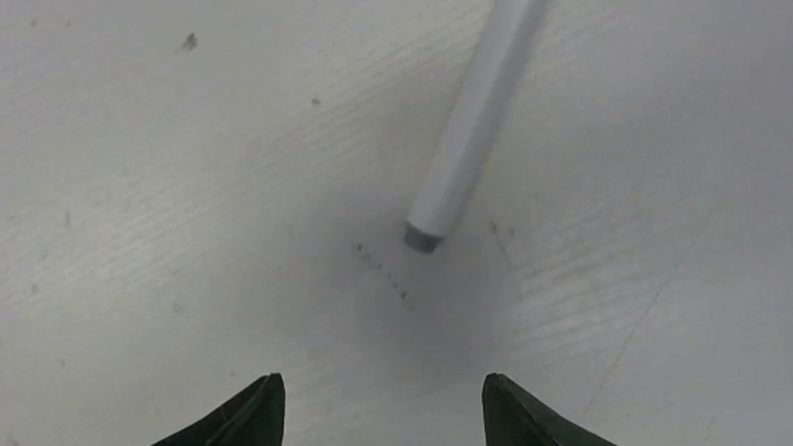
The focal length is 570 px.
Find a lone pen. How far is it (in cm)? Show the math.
Position in the image: (485, 101)
Edge pixels: (463, 82), (510, 101)
Apparent size = sqrt((510 - 463)^2 + (101 - 82)^2) = 51 px
Actual size: about 1.5 cm
Depth = focal length * actual size / apparent size = 570 * 1.5 / 51 = 16.8 cm
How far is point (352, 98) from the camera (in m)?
0.170
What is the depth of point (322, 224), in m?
0.182
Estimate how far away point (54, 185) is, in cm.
18.4
